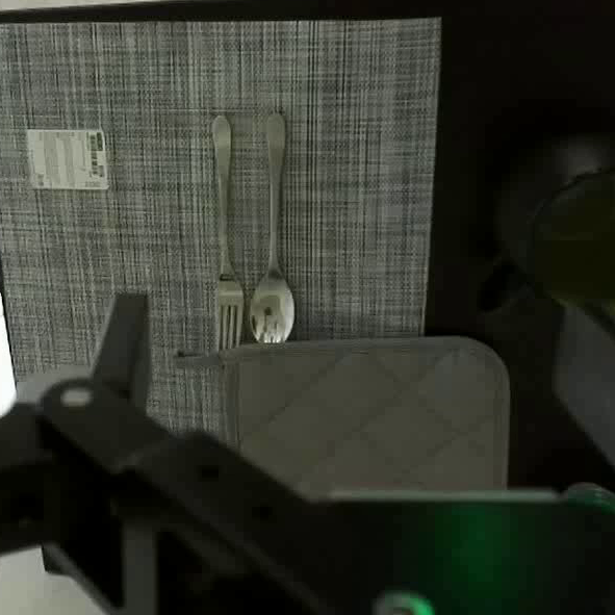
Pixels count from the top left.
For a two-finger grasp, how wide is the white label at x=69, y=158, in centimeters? About 6.3 centimeters
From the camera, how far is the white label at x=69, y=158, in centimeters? About 57.2 centimeters
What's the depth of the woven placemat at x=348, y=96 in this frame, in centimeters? About 51.1 centimeters
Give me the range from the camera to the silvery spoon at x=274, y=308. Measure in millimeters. About 563 millimeters
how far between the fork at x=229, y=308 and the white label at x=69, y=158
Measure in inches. About 6.5 inches
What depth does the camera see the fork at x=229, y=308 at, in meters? About 0.577 meters
